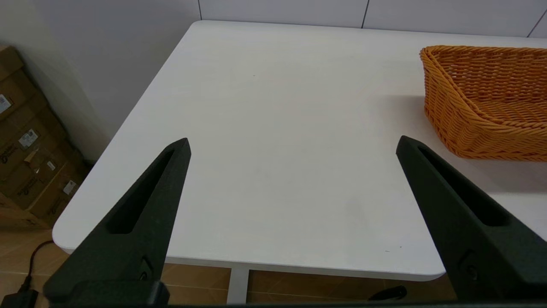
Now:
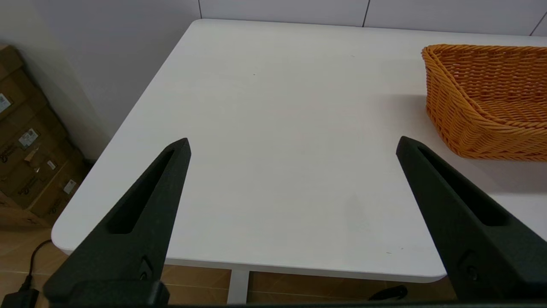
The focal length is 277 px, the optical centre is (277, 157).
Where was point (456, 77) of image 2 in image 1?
[454, 78]
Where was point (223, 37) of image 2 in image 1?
[223, 38]
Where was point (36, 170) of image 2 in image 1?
[36, 171]
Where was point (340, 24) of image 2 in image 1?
[339, 25]
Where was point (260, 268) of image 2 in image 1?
[261, 267]
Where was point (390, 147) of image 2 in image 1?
[389, 147]
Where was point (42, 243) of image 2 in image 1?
[42, 244]
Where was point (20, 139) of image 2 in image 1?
[20, 140]
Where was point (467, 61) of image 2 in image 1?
[465, 62]
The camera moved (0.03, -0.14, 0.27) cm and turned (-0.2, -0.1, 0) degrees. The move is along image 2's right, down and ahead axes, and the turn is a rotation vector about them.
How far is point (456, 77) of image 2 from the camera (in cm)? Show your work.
Match in image 1: (454, 78)
Lens distortion: small
Corrected for the turn = (454, 78) rotated by (0.2, 0.1, 0) degrees = (455, 77)
Disparity in x = 455 - 456 = -1 px, too small to triangulate
Depth ~ 45.0 cm
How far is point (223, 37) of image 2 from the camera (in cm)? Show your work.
Match in image 1: (223, 38)
Lens distortion: small
Corrected for the turn = (223, 38) rotated by (0.2, 0.1, 0) degrees = (223, 37)
Disparity in x = 223 - 223 = 0 px, too small to triangulate
Depth ~ 60.3 cm
